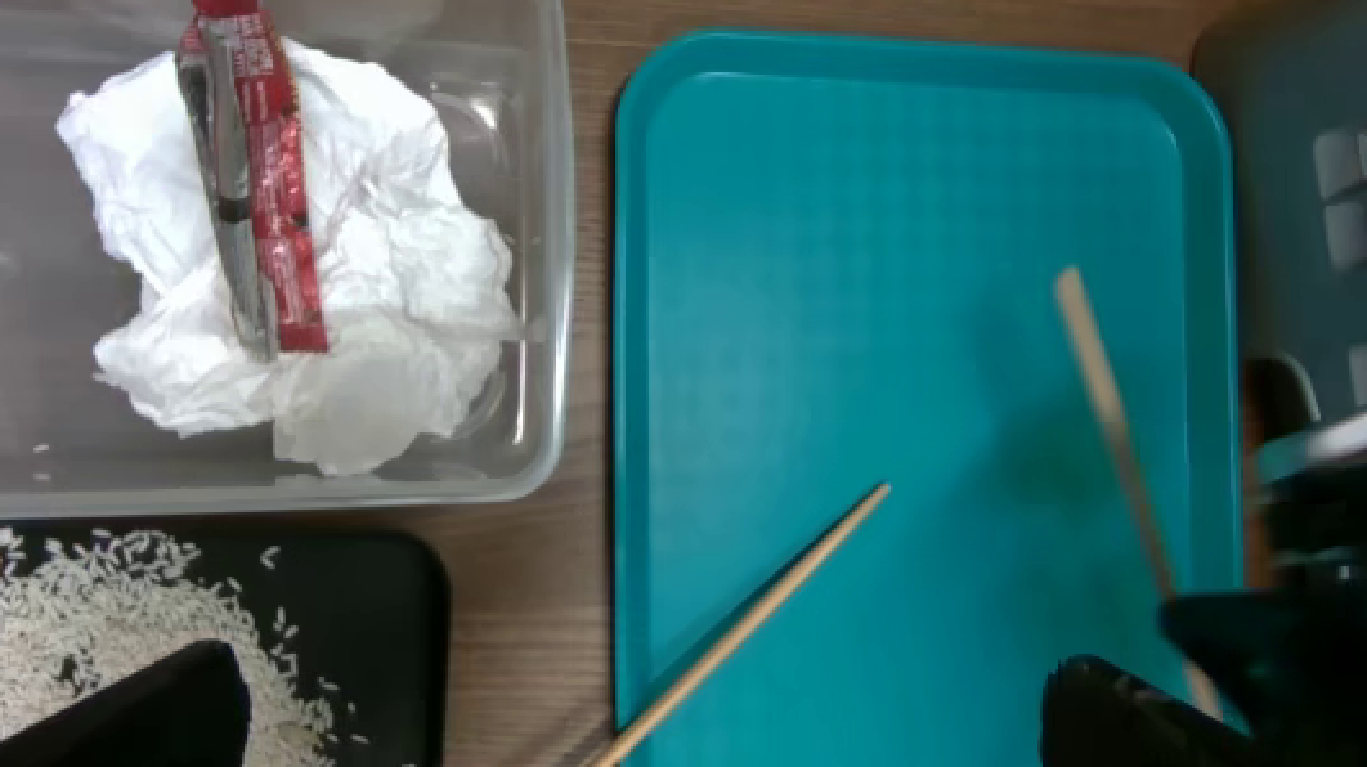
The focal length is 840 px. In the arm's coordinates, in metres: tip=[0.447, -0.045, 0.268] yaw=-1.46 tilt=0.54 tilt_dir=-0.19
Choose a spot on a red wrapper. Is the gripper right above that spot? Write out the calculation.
Red wrapper: pixel (230, 27)
Spot straight below the gripper: (536, 505)
Offset right in the image ≈ -0.099 m
Offset up in the image ≈ 0.151 m
Image right, in the arm's axes = (cos(yaw), sin(yaw)) = (cos(-1.46), sin(-1.46)) = (0.111, -0.994)
Image up, in the arm's axes = (-sin(yaw), cos(yaw)) = (0.994, 0.111)
Move = offset right * image right + offset up * image up = -0.099 * (0.111, -0.994) + 0.151 * (0.994, 0.111) = (0.139, 0.115) m
Goal = tip + move = (0.447, -0.045) + (0.139, 0.115) = (0.586, 0.070) m
Length of the move = sqrt(0.139^2 + 0.115^2) = 0.180 m
Lined up (within 0.02 m)? 0.180 >= 0.02, so no
